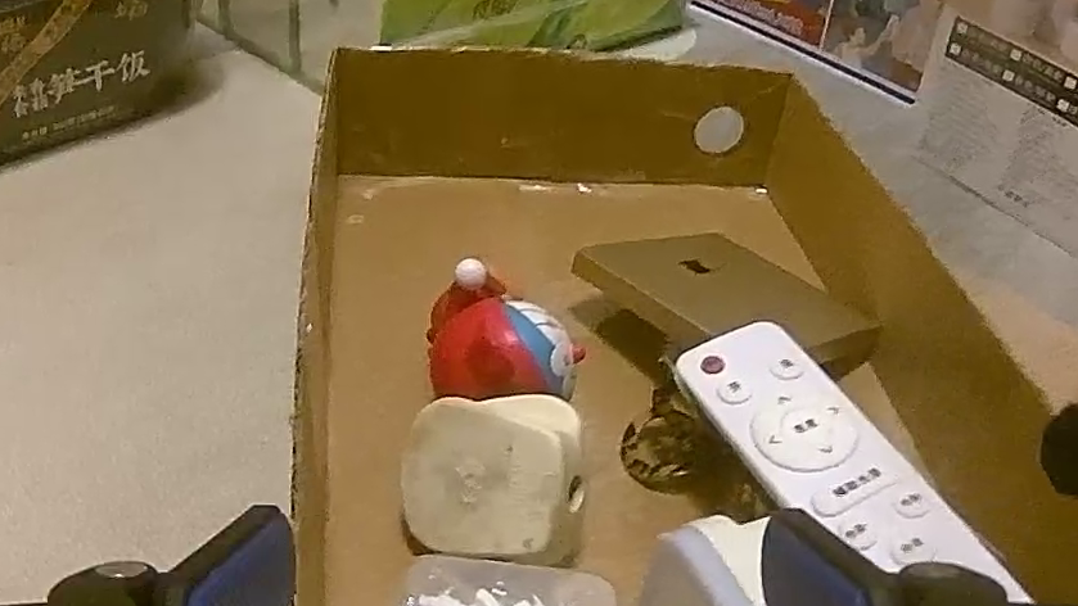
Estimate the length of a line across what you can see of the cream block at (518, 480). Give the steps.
True span ≈ 5.0 cm
Endpoints: (400, 480), (583, 480)
Apparent span = 583 − 400 = 183 px
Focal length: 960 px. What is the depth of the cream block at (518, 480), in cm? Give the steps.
Distance = focal length × true span ÷ apparent span = 960 × 5.0 ÷ 183 = 26.2 cm
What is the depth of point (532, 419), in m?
0.251
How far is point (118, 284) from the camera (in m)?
0.350
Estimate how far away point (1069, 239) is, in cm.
45.3
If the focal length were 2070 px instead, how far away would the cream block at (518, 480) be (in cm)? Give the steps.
Distance = focal length × true span ÷ apparent span = 2070 × 5.0 ÷ 183 = 56.6 cm
